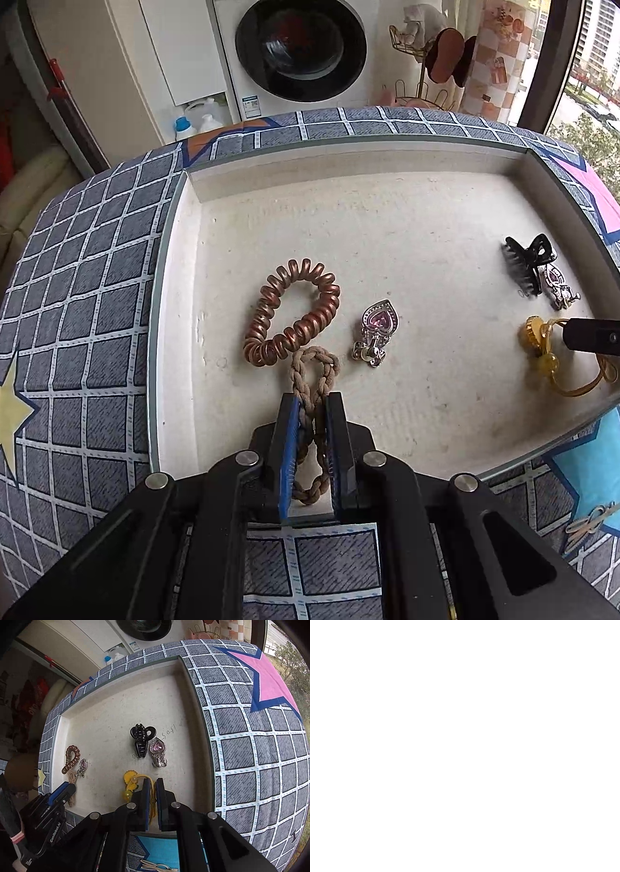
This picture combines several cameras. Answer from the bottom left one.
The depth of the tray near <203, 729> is 10.1 cm.
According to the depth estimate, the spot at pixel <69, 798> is 17.1 cm from the camera.
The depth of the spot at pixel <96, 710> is 20.0 cm.
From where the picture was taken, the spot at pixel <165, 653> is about 17.0 cm away.
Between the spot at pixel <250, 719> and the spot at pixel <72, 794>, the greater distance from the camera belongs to the spot at pixel <72, 794>.
